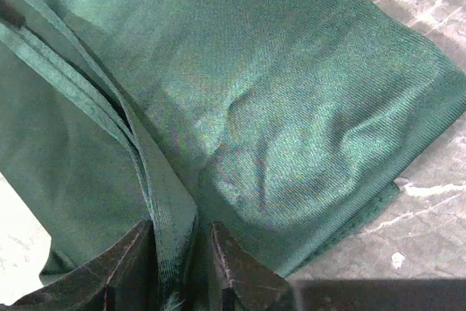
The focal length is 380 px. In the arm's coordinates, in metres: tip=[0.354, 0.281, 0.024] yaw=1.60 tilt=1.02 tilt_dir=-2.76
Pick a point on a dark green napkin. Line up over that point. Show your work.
Dark green napkin: at (230, 99)
Going straight down, the gripper lands at: (180, 230)
Error right in the image ≈ 0.019 m
Error up in the image ≈ 0.051 m
Image right, in the arm's axes = (cos(yaw), sin(yaw)) = (cos(1.60), sin(1.60)) = (-0.029, 1.000)
Image up, in the arm's axes = (-sin(yaw), cos(yaw)) = (-1.000, -0.029)
Move = error right × image right + error up × image up = 0.019 × (-0.029, 1.000) + 0.051 × (-1.000, -0.029) = (-0.052, 0.018) m
Target = tip + move = (0.354, 0.281) + (-0.052, 0.018) = (0.302, 0.299) m
Length of the move = √((-0.052)² + 0.018²) = 0.055 m
Lined up already (within 0.02 m)? 0.055 ≥ 0.02, so no
